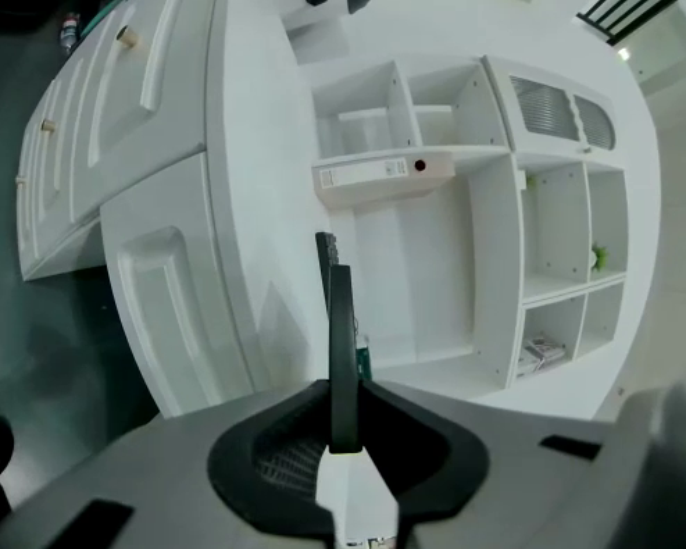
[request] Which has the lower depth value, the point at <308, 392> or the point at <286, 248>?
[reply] the point at <308, 392>
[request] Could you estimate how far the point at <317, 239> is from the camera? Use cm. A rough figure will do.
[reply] approx. 39 centimetres
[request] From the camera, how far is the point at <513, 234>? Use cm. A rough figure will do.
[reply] approx. 47 centimetres
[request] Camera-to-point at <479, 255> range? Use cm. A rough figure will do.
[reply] approx. 66 centimetres
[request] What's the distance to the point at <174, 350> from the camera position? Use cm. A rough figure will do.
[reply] approx. 14 centimetres
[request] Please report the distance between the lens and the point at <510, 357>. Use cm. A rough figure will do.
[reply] approx. 51 centimetres
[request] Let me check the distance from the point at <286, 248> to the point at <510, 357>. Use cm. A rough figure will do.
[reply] approx. 70 centimetres
